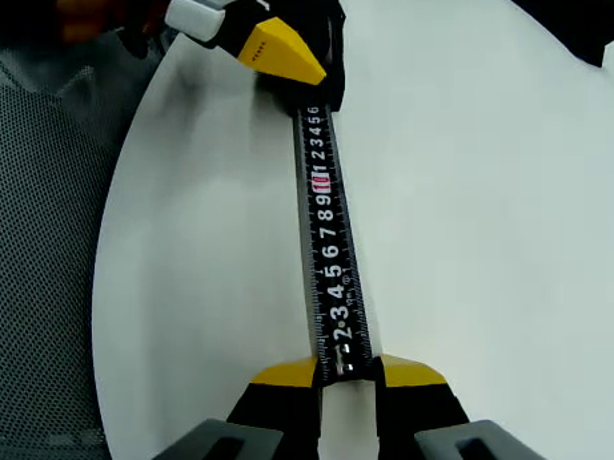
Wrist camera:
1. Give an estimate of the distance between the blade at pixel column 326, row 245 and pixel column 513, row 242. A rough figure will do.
My estimate is 11 centimetres.
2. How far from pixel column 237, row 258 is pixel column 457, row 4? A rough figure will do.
Roughly 43 centimetres.
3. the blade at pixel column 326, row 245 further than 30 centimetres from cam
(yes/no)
no
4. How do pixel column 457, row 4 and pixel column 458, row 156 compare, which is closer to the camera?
Pretty sure it's pixel column 458, row 156.
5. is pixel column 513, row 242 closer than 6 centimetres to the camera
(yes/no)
no
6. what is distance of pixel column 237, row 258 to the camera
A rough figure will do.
Approximately 15 centimetres.
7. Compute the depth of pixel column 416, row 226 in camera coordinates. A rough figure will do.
Approximately 15 centimetres.
